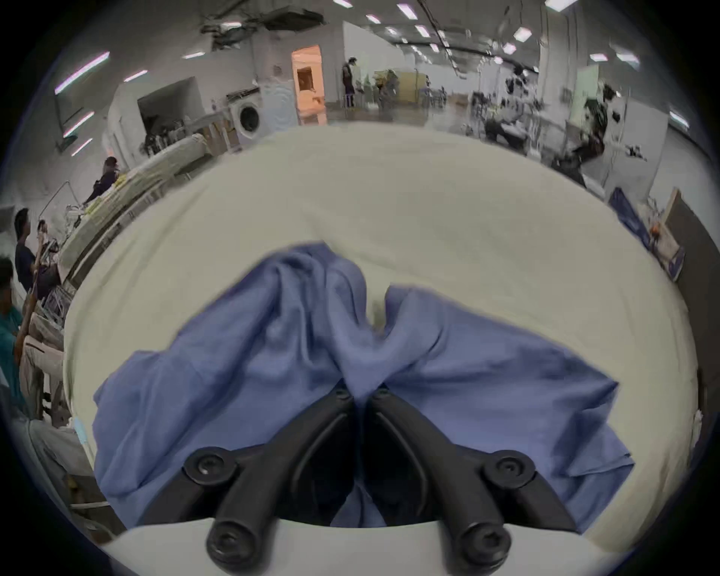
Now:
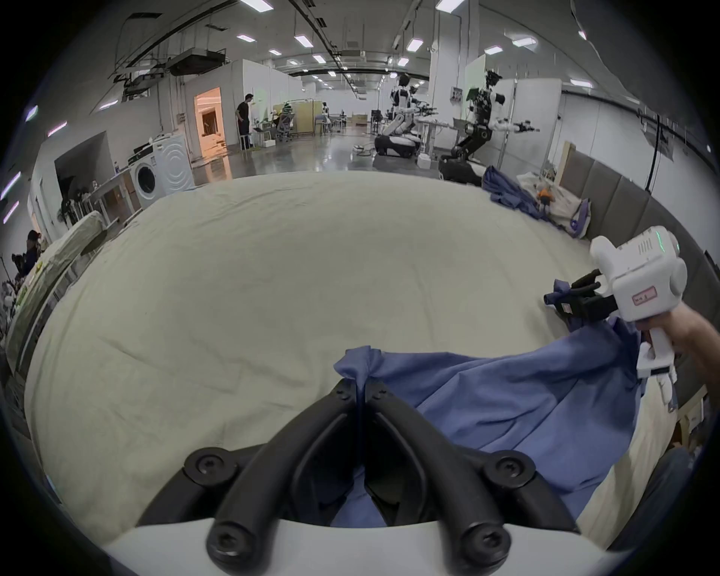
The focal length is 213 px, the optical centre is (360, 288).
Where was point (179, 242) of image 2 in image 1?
[373, 156]
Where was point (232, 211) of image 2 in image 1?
[423, 147]
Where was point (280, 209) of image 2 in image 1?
[480, 162]
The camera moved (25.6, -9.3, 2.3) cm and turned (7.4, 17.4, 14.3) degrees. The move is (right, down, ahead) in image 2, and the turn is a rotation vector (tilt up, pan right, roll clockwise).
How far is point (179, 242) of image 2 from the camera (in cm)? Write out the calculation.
Match in image 1: (373, 156)
Lens distortion: too large to triangulate
Estimated depth ≈ 35.8 cm
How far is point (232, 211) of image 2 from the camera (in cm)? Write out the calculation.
Match in image 1: (423, 147)
Lens distortion: too large to triangulate
Estimated depth ≈ 45.3 cm
